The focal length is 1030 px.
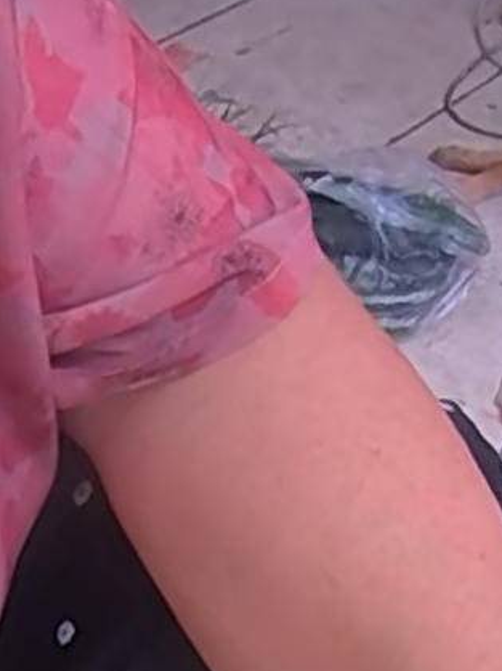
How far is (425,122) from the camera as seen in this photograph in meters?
1.341

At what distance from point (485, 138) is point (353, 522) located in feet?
3.582

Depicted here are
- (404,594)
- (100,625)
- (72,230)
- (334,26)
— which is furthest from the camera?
(334,26)

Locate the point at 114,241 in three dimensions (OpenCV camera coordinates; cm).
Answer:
(-3.5, -2.4, 26.8)

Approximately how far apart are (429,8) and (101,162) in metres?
1.439

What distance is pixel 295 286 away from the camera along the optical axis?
0.286m

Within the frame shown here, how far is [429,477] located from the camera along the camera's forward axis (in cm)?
25.3

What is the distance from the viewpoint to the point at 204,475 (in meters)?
0.269

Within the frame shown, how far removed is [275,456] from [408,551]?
0.137 feet

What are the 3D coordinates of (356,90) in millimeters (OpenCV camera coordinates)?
(152, -350, 1451)

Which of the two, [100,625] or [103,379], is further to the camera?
[100,625]

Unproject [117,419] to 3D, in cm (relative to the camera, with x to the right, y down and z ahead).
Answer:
(-3.7, 2.4, 29.3)

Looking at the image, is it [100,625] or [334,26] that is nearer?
[100,625]

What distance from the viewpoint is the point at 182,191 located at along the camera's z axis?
0.907 feet

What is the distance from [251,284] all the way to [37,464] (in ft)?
0.275

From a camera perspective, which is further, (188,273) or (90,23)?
(188,273)

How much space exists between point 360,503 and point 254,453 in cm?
3.1

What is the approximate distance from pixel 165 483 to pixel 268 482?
0.038 meters

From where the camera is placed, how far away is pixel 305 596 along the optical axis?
245 mm

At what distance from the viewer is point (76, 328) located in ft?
0.894

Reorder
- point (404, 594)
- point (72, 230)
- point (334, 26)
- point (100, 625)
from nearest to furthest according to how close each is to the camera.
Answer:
point (404, 594), point (72, 230), point (100, 625), point (334, 26)

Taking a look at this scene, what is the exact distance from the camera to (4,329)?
25.7cm

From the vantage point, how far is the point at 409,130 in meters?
1.349
